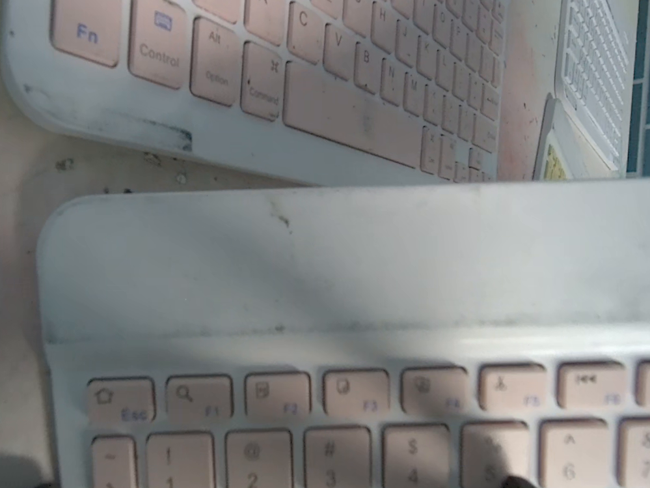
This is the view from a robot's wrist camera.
To land the fingertips on the white keyboard at pixel (256, 4), translate the gripper 0.3 inches to the left, 3.4 inches up and 2.9 inches forward.
